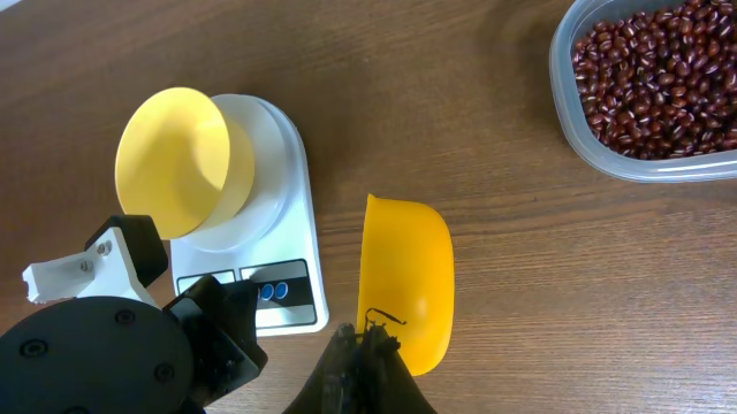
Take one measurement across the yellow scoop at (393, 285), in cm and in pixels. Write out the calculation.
Physical size ≈ 3.1 cm
Edges: (359, 283), (453, 289)
Apparent size = √((453 - 359)² + (289 - 283)²) = 94 px
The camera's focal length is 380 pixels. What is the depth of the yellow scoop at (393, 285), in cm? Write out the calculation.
Distance from the camera = focal length × physical size / apparent size = 380 × 3.1 / 94 = 12.5 cm
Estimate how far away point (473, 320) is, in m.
0.28
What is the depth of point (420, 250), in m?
0.12
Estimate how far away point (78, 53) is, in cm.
47.7
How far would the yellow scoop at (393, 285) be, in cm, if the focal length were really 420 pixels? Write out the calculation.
Distance from the camera = focal length × physical size / apparent size = 420 × 3.1 / 94 = 13.9 cm
